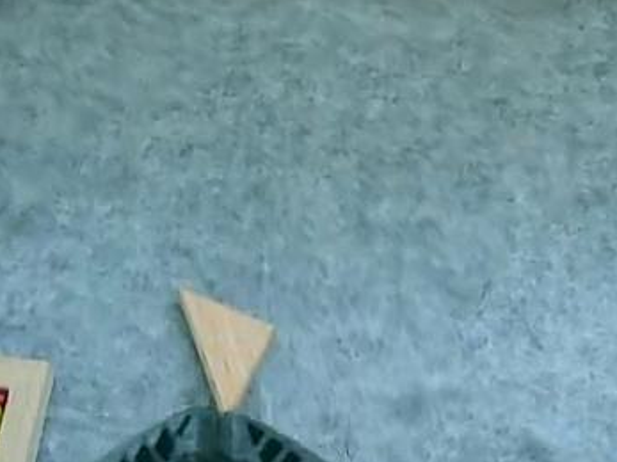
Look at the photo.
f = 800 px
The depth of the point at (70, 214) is 268mm.
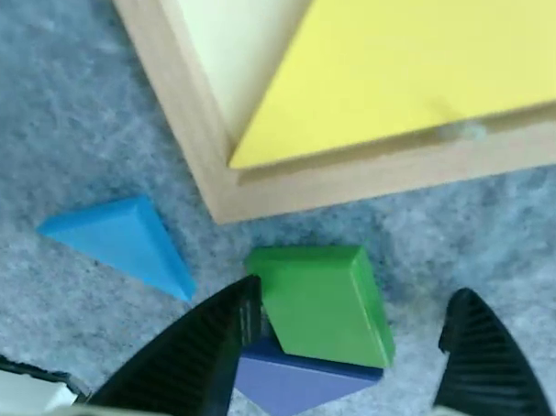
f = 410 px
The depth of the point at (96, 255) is 118mm.
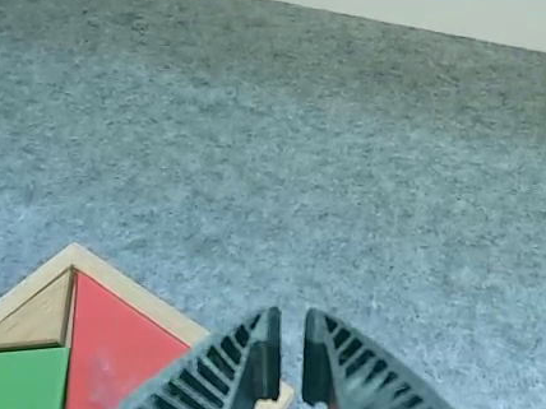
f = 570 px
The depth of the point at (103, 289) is 244mm.
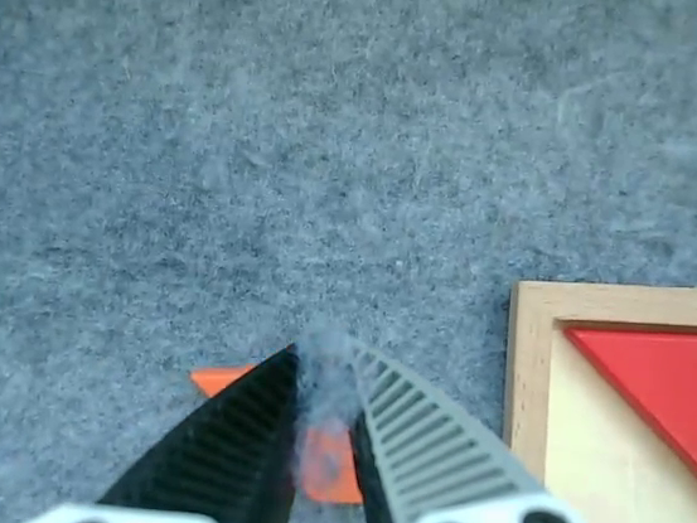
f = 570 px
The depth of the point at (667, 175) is 157mm.
